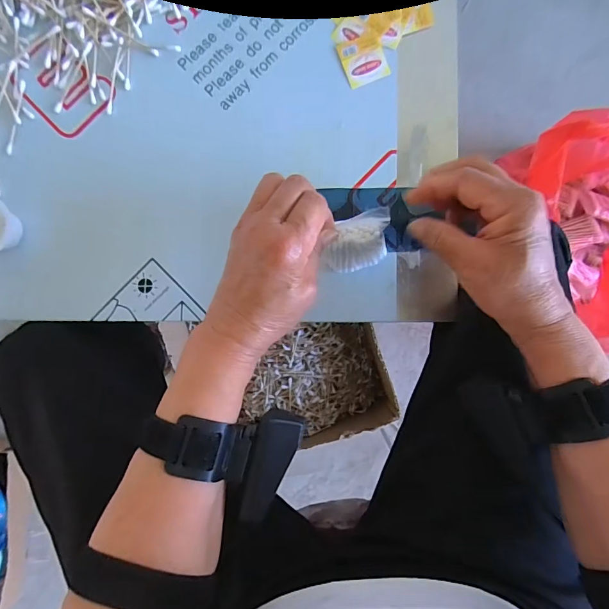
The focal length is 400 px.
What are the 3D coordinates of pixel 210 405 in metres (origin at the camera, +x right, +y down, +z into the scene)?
(-0.059, 0.063, 0.249)

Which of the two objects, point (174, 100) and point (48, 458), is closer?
point (48, 458)

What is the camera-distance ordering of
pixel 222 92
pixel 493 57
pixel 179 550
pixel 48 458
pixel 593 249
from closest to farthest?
pixel 179 550
pixel 48 458
pixel 222 92
pixel 593 249
pixel 493 57

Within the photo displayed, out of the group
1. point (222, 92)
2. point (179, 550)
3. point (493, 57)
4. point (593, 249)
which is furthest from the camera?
point (493, 57)

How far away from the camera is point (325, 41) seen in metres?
0.376

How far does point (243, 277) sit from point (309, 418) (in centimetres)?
51.7

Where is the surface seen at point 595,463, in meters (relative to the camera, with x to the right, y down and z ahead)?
(0.173, 0.095, 0.237)

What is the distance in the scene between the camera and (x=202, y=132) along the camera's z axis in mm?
383

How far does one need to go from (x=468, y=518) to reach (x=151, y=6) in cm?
52.2

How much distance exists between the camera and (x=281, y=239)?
0.243m

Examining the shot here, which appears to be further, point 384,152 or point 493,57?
point 493,57

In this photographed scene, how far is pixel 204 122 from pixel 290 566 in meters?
0.391

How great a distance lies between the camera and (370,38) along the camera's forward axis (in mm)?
375

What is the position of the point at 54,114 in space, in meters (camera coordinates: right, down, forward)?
(-0.239, -0.182, 0.381)

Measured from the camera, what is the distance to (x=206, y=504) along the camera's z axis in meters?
0.245

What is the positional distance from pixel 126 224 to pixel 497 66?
2.784ft

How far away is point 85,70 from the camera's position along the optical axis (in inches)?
14.90

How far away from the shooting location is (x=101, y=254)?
14.89 inches

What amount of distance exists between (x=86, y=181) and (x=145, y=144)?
6.6 cm

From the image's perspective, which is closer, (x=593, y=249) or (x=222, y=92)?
(x=222, y=92)

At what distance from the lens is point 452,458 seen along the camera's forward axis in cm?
31.7

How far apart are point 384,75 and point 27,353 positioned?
418mm

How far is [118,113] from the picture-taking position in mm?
382
